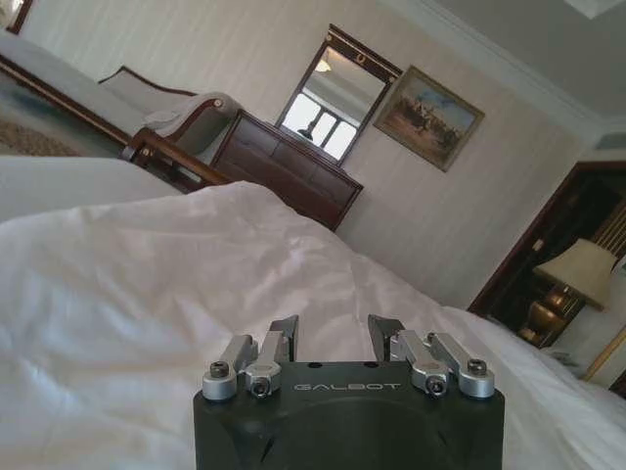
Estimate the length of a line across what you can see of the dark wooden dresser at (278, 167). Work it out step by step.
Real span ≈ 112.6 cm
Endpoints: (224, 138), (350, 205)
Apparent span = √((350 - 224)² + (205 - 138)²) = 143 px
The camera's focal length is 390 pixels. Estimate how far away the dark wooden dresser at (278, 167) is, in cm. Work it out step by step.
Distance = focal length × real span / apparent span = 390 × 112.6 / 143 = 307.1 cm
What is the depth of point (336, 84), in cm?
337.0
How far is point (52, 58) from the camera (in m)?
3.099
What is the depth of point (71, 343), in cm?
30.9
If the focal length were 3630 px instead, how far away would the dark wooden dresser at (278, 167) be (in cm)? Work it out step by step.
Distance = focal length × real span / apparent span = 3630 × 112.6 / 143 = 2858.3 cm
